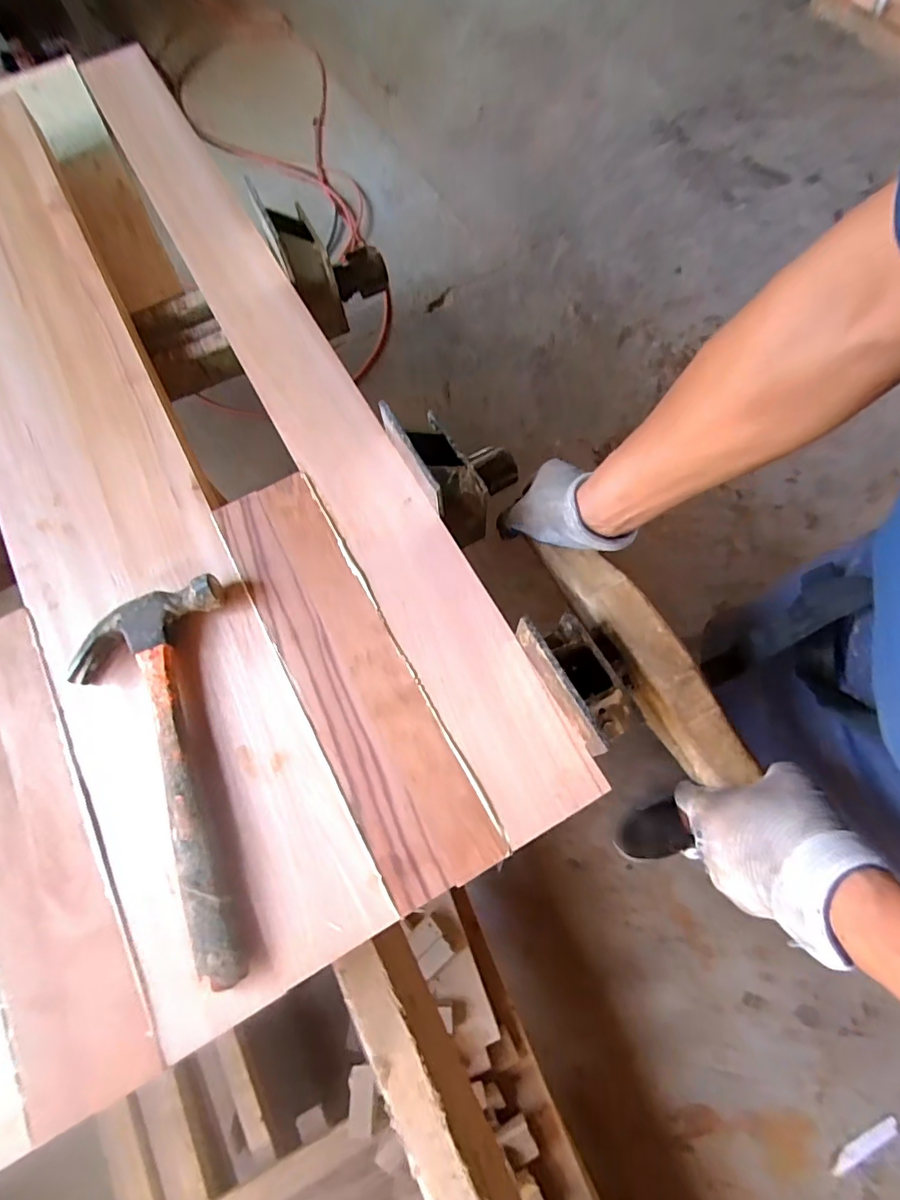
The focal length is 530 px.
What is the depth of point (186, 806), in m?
0.385
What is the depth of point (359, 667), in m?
0.423
